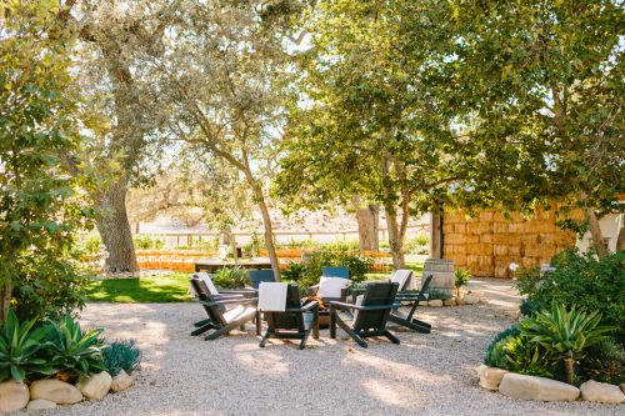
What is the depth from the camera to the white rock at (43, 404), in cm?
583.6
